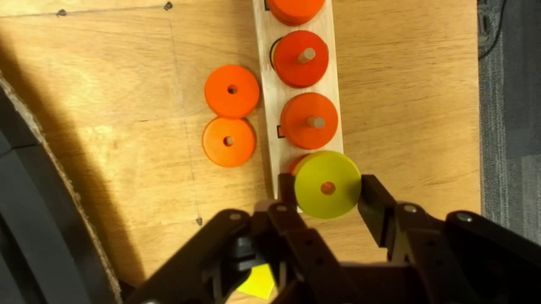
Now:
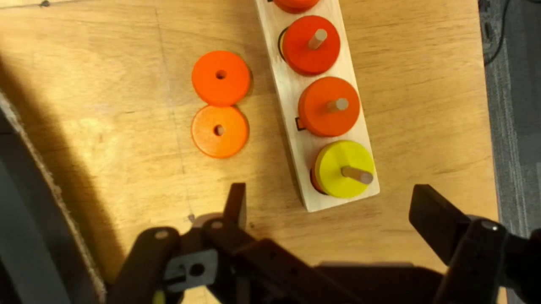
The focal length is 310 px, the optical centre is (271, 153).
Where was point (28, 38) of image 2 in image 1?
[44, 46]
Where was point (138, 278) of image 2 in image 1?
on the gripper
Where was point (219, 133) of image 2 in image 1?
[228, 144]
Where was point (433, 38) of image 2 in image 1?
[433, 57]
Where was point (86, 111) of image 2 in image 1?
[102, 119]
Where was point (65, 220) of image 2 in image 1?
[85, 225]
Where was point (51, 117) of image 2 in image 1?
[68, 123]
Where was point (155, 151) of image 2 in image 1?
[167, 158]
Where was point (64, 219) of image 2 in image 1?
[84, 224]
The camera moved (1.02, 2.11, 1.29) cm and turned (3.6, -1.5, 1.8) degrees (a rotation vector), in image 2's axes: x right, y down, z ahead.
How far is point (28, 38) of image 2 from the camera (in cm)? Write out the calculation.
Match in image 1: (44, 46)
Lens distortion: small
Corrected for the turn = (44, 46) rotated by (-3.6, 1.5, -1.8) degrees = (57, 76)
Parallax in y = 76 − 38 = 38 px
Pixels from centre = 76 − 153 = -77 px
Depth = (focal length × move down − pixels from centre × move ahead) / parallax = (310 × 2.11 − (-77) × 1.29) / 38 = (654.1 − (-99.33)) / 38 = 753.43 / 38 = 19.8 cm
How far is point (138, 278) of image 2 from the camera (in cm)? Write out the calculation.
Match in image 1: it moves with the camera, so can't triangulate
Estimated depth ≈ 8.7 cm
